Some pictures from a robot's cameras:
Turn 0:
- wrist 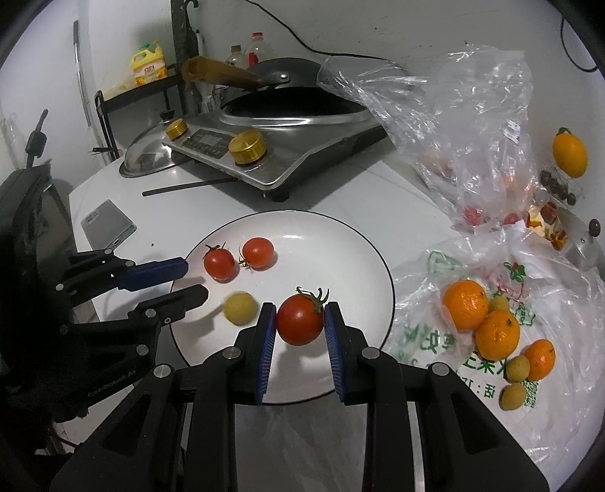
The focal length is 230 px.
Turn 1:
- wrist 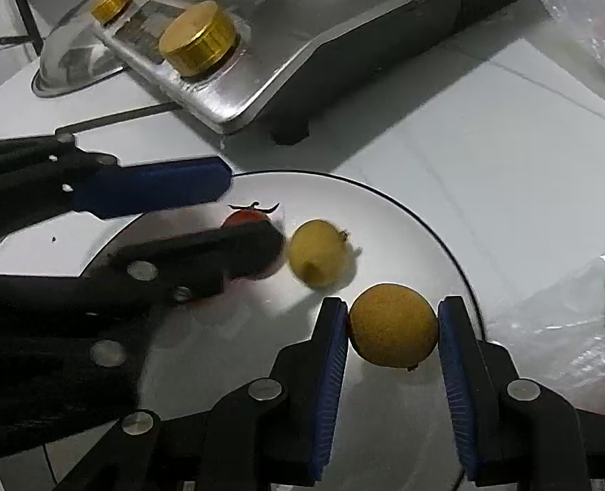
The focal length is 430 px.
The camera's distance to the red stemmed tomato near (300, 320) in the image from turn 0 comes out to 0.111 meters.
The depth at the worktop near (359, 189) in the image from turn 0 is 0.318 meters.
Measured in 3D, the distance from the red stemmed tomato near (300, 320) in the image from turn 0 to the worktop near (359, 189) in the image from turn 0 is 0.254 meters.
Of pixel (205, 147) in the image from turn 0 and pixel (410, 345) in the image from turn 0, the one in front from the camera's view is pixel (410, 345) in the image from turn 0.
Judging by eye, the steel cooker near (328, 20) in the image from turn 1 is 0.186 meters from the camera.
